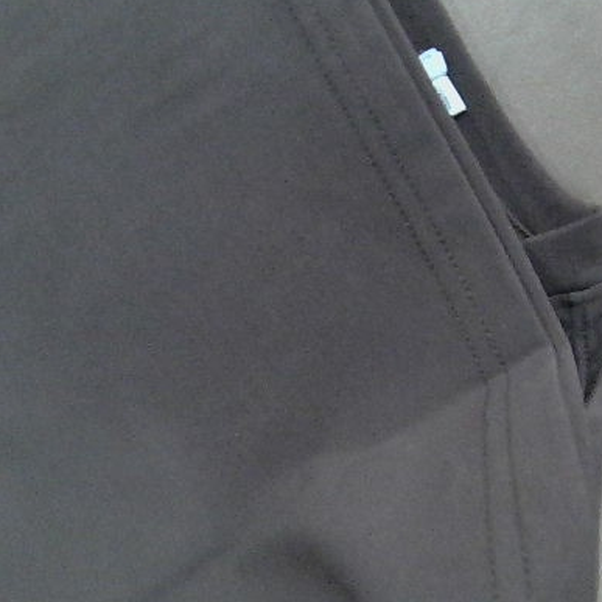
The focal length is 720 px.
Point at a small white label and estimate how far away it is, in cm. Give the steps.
Pixel: (431, 59)
Endpoints: (427, 50), (459, 112)
Size in pixels = sqrt((459 - 427)**2 + (112 - 50)**2) = 70 px
Physical size ~ 2.0 cm
Depth = focal length * physical size / size in pixels = 720 * 2.0 / 70 = 20.6 cm
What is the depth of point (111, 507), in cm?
23.5
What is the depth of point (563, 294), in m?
0.209
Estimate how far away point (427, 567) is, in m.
0.175
